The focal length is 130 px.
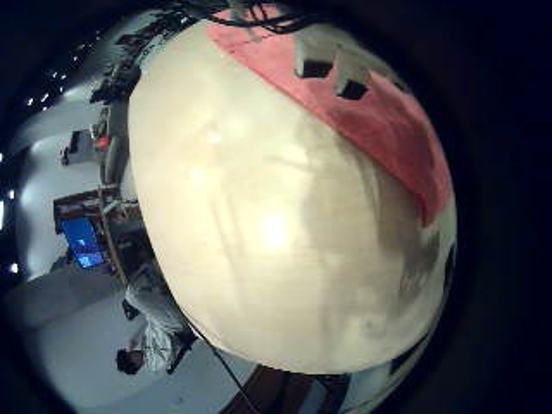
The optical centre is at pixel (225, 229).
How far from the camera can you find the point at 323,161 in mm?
64

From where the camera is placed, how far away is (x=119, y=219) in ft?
6.470

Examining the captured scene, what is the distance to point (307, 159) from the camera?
0.070 metres

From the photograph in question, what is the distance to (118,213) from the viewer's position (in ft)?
6.544

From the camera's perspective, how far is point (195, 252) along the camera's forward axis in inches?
6.59

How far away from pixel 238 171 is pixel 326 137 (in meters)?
0.072

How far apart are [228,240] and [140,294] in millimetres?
925

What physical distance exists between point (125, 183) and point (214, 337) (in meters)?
3.623

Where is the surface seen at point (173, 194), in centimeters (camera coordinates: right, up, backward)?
(-7.1, 4.9, -16.5)

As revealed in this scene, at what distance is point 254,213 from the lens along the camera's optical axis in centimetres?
10.4

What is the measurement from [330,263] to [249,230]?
0.230ft

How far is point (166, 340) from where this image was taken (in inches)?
28.70

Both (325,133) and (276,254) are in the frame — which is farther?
(276,254)

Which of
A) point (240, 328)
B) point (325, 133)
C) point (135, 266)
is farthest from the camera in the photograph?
point (135, 266)

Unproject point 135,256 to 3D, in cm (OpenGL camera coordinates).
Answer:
(-103.3, -30.6, -127.5)

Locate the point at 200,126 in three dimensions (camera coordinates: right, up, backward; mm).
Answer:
(-26, 107, -111)

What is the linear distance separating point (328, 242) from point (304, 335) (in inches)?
4.36

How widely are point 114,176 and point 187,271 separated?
3872 mm

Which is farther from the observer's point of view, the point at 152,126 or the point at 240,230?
the point at 152,126

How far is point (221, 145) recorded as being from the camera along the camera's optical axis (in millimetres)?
104

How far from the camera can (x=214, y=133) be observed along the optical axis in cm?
10.5

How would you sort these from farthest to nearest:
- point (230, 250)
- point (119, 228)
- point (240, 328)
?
1. point (119, 228)
2. point (240, 328)
3. point (230, 250)
